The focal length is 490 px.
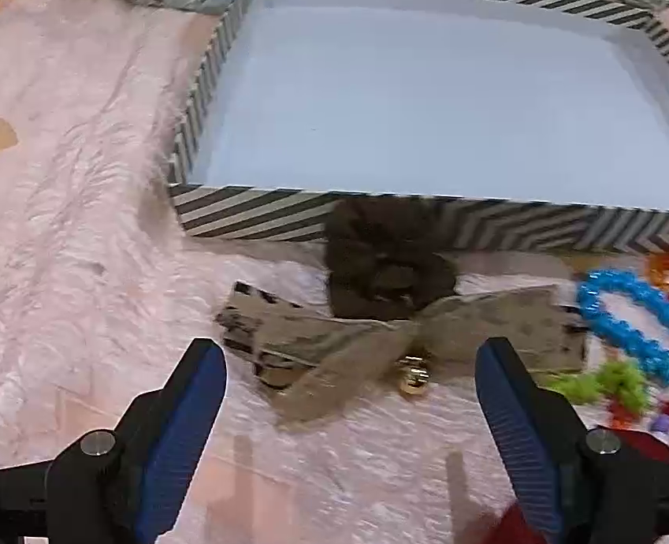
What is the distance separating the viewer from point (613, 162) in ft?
0.806

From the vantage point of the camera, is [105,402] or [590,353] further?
[590,353]

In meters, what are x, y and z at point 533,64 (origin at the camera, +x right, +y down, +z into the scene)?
(0.138, -0.141, 0.292)

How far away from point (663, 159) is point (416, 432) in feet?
0.762

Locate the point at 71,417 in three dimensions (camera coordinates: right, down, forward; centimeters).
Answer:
(-9.9, 5.7, 15.9)

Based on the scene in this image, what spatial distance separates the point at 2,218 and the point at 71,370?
4.83 inches

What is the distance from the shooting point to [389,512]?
151 mm

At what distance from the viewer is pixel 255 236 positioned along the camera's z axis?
0.209 metres

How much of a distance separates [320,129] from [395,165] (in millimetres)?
46

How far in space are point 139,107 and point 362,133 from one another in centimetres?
12.7

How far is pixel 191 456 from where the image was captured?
90mm

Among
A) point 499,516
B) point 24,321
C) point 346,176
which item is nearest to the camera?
point 499,516

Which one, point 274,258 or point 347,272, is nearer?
point 347,272

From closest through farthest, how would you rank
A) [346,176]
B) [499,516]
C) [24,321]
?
[499,516] < [24,321] < [346,176]

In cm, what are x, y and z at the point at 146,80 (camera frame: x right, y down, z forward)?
(-11.5, -11.2, 26.0)

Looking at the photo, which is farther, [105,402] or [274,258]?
[274,258]

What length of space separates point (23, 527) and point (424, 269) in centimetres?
15.5

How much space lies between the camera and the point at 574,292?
202 millimetres

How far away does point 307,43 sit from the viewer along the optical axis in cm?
29.6

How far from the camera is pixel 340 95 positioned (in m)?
0.266

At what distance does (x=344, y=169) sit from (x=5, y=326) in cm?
18.0

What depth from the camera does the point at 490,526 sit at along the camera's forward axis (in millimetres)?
148

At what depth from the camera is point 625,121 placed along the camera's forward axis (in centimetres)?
26.5
